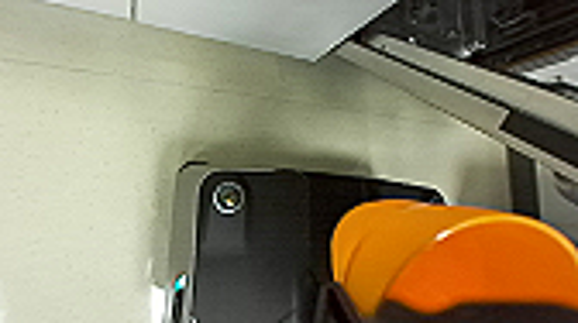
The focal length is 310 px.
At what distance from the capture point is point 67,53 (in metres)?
0.72

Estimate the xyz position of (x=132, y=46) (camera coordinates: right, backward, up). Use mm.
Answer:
(-391, -780, 289)

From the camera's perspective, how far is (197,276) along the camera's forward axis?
1.684 ft

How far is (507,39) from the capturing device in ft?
3.23

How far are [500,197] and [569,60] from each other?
70.3 centimetres

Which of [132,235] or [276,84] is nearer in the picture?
[132,235]

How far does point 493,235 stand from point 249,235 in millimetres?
444

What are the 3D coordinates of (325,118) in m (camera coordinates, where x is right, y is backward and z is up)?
(0.118, -1.013, 0.140)

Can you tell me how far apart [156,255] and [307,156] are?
1.648ft

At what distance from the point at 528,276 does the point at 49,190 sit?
85.2cm

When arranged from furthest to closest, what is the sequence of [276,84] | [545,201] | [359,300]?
[545,201] > [276,84] > [359,300]

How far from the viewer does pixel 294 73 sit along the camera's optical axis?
3.200 feet

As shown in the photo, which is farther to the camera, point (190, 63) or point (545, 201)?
point (545, 201)

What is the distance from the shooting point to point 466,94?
482 mm

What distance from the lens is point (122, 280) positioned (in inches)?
28.86

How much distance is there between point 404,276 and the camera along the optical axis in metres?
0.15

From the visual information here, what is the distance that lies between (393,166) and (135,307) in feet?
2.96

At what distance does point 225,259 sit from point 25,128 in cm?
55.3

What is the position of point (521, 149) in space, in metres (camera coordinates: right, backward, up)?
(0.307, -0.411, 0.016)

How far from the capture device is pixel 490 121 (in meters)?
0.45

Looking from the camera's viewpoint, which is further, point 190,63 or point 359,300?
point 190,63

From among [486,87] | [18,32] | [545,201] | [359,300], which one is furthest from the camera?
[545,201]

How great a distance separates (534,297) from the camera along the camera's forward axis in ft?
0.52
